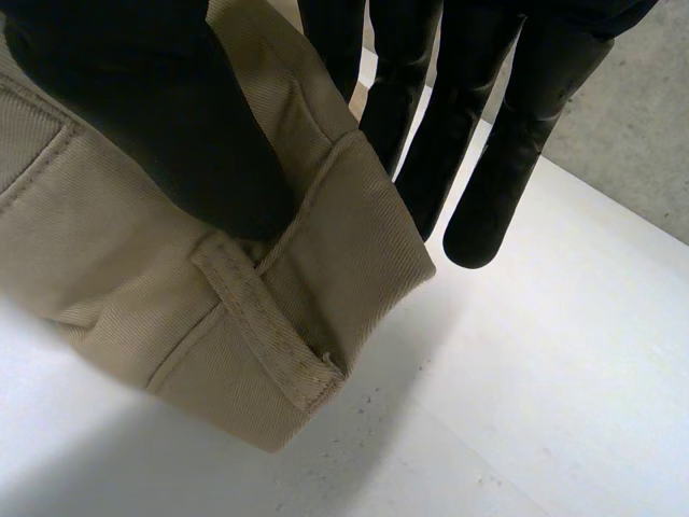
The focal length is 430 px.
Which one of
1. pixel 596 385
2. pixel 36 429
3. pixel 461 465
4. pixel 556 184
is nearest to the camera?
pixel 36 429

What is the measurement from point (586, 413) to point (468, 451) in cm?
8.1

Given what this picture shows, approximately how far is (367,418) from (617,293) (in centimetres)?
26.7

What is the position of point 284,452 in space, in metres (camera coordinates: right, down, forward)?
(-0.018, 0.063, 0.134)

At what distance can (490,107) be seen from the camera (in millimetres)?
617

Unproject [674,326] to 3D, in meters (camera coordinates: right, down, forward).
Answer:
(0.255, 0.055, 0.321)

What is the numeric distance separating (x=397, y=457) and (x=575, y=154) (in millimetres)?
573

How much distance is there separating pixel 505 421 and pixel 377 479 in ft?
0.23

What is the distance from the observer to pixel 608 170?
0.57 m

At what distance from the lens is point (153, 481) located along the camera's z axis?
4.53 inches

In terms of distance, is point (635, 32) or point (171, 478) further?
point (635, 32)

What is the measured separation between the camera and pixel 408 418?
161 millimetres

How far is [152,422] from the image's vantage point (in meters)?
0.12

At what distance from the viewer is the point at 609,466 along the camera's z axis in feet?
0.59

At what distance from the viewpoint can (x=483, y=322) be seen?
0.736 feet

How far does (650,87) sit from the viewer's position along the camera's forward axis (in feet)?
1.70

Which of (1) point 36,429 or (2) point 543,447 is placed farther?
(2) point 543,447
